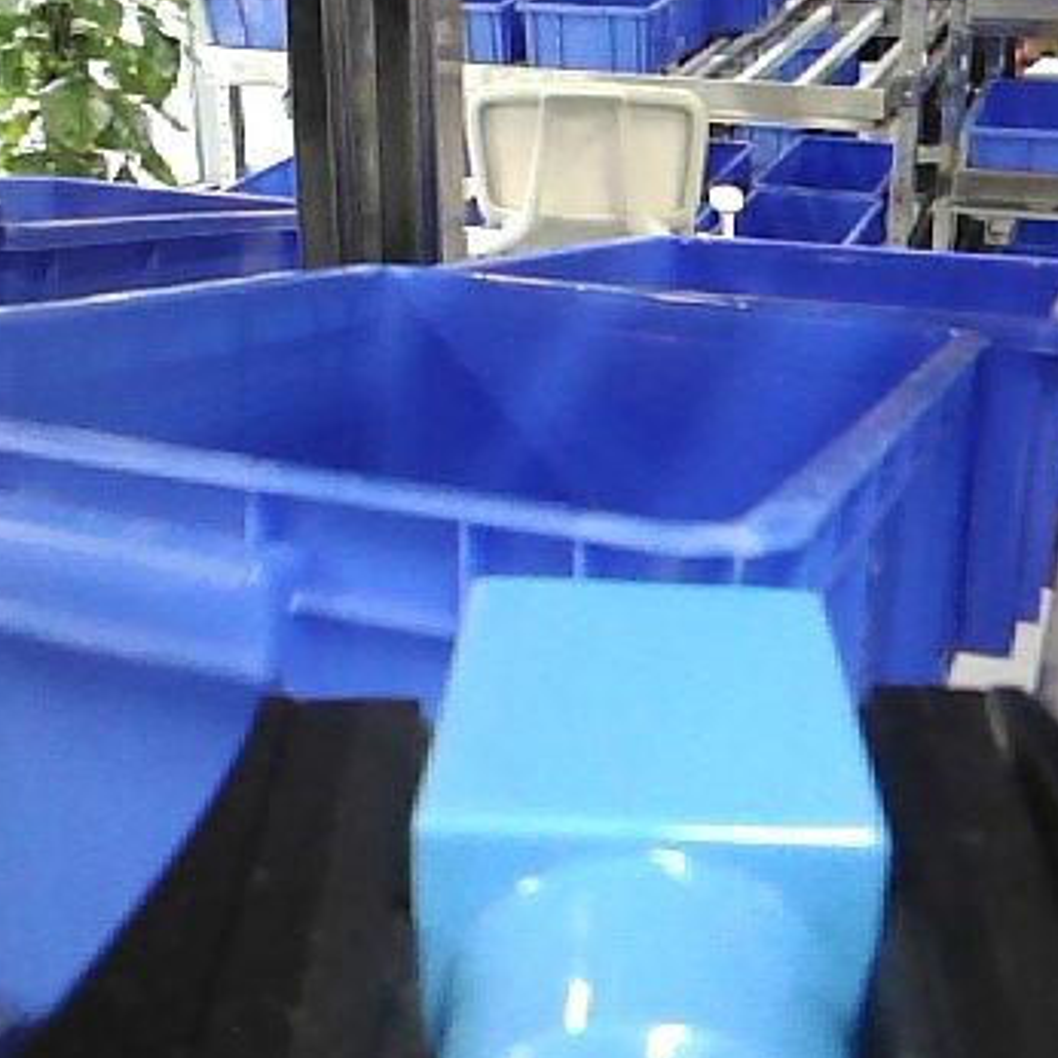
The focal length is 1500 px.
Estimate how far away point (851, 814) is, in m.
0.10
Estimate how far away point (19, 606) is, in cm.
35.5
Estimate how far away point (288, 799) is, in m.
0.10
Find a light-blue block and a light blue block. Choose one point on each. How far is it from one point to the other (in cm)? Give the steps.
Light-blue block: pixel (643, 732), depth ≈ 10.2 cm
Light blue block: pixel (643, 869), depth ≈ 9.3 cm
Offset across the image ≈ 0.6 cm
Depth offset = 10.2 − 9.3 = 0.9 cm
Distance = √(offset across the image² + depth offset²) = √(0.6² + 0.9²) = 1.1 cm
